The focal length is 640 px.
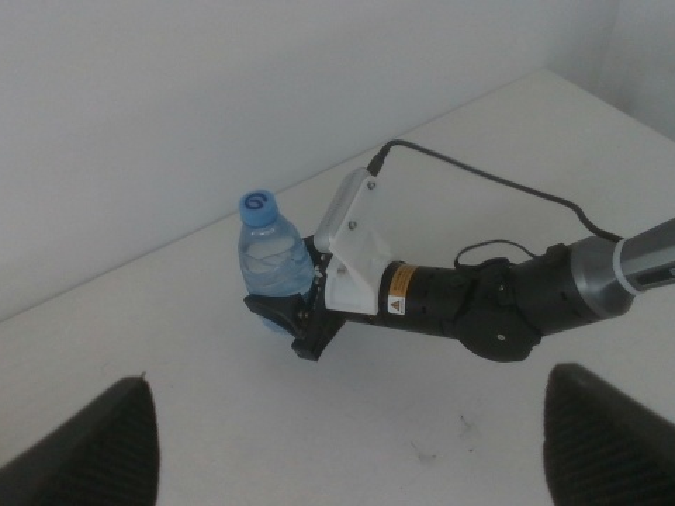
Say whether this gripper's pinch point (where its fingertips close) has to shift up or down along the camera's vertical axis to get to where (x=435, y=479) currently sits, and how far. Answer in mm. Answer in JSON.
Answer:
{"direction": "down", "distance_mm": 157}

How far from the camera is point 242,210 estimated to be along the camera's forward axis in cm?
52.5

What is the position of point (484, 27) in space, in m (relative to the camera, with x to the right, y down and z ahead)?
(0.184, -0.282, 0.802)

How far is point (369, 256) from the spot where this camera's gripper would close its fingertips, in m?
0.390

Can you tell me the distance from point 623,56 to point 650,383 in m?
0.599

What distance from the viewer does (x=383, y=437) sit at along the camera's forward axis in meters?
0.557

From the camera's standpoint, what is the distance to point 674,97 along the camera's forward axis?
37.04 inches

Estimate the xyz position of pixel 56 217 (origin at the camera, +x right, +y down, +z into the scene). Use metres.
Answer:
(-0.279, -0.036, 0.634)

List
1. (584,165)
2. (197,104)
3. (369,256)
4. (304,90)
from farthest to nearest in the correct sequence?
(584,165) > (304,90) > (197,104) > (369,256)

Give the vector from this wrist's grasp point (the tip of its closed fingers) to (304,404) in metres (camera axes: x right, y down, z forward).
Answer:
(-0.033, 0.108, 0.466)

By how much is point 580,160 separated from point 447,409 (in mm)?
373

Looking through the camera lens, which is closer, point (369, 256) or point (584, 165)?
point (369, 256)

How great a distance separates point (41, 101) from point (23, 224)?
0.432ft

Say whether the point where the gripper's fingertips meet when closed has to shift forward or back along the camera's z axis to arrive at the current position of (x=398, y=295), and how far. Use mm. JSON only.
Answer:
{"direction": "forward", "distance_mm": 384}

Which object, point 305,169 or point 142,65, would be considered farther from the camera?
point 305,169

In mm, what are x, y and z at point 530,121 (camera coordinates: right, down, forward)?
(249, -169, 826)

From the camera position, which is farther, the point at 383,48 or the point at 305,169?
the point at 305,169

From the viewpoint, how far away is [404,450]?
548mm

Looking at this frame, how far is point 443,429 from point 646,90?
27.18 inches

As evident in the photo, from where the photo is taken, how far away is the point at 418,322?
0.505 metres

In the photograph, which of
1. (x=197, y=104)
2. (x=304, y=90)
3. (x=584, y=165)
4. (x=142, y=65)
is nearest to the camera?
(x=142, y=65)

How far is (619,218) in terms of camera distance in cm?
70.3

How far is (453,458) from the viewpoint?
1.771 ft

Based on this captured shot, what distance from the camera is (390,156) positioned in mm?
810

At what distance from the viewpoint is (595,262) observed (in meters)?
0.414

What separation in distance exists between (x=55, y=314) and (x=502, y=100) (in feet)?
2.018

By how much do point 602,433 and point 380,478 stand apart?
1.530 feet
